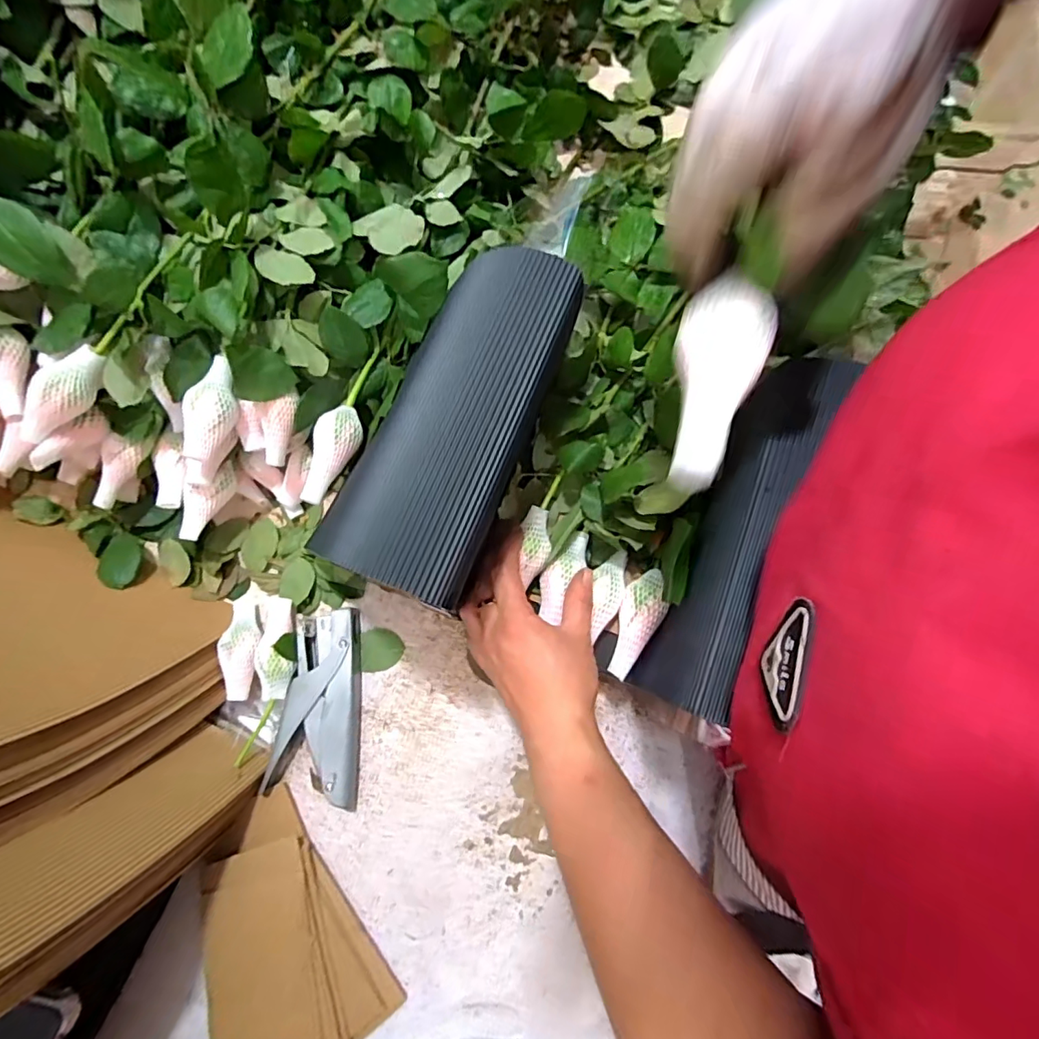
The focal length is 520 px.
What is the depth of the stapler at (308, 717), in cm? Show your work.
Endpoints: (354, 608), (318, 790)
Real size: about 15.4 cm
Size in pixels = sqrt((354 - 318)^2 + (790 - 608)^2) = 186 px
Distance = focal length * real size / size in pixels = 520 * 15.4 / 186 = 43.1 cm
